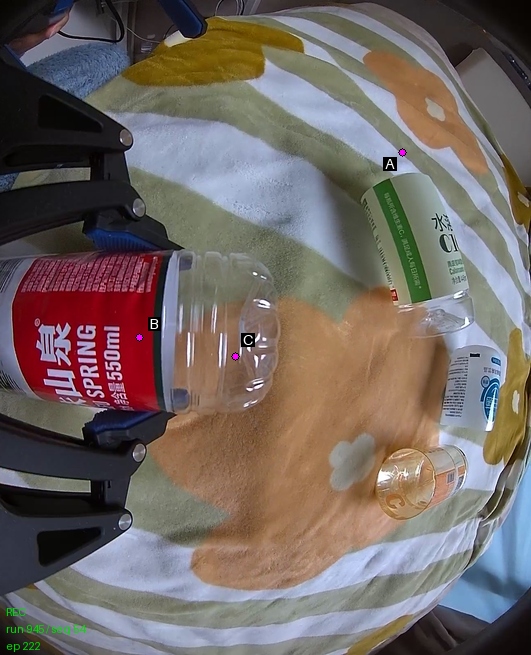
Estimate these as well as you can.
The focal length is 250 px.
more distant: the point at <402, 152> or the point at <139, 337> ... the point at <402, 152>
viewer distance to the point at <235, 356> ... 7.7 cm
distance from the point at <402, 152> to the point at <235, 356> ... 31.6 cm
